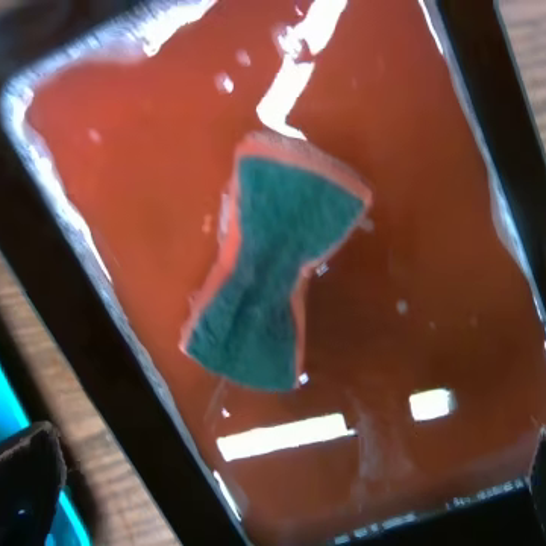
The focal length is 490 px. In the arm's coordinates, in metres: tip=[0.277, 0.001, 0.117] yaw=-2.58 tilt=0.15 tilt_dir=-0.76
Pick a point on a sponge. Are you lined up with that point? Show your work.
Sponge: pixel (264, 273)
Going straight down, the gripper lands at: (305, 283)
Error right in the picture ≈ -0.015 m
Error up in the picture ≈ 0.007 m
Picture right, in the arm's axes = (cos(yaw), sin(yaw)) = (cos(-2.58), sin(-2.58)) = (-0.846, -0.533)
Picture up, in the arm's axes = (-sin(yaw), cos(yaw)) = (0.533, -0.846)
Move = error right · picture right + error up · picture up = -0.015 · (-0.846, -0.533) + 0.007 · (0.533, -0.846) = (0.016, 0.002) m
Goal = tip + move = (0.277, 0.001) + (0.016, 0.002) = (0.293, 0.003) m
Distance to move = √(0.016² + 0.002²) = 0.016 m
Lined up (within 0.02 m)? 0.016 < 0.02, so yes
